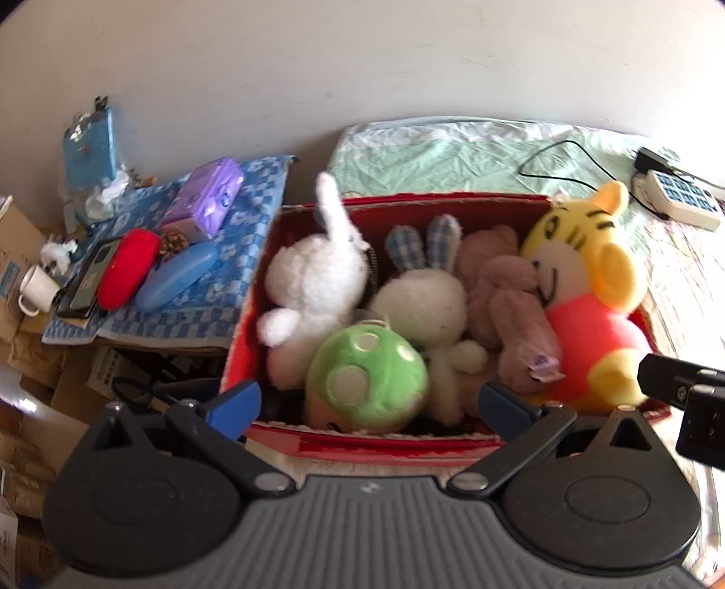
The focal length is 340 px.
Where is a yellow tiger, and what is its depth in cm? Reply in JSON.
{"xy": [585, 290], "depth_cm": 19.0}
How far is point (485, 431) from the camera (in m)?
0.22
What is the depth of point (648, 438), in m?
0.06
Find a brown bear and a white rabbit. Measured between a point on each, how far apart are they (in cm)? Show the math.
Brown bear: at (503, 299), depth ≈ 21.4 cm
White rabbit: at (313, 290), depth ≈ 22.3 cm
Difference in the image plane ≈ 12.7 cm
Depth difference = 22.3 − 21.4 = 0.9 cm
Distance = √(difference in the image plane² + depth difference²) = √(12.7² + 0.9²) = 12.7 cm
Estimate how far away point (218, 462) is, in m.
0.06
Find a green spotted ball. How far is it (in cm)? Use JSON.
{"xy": [367, 376], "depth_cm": 18.6}
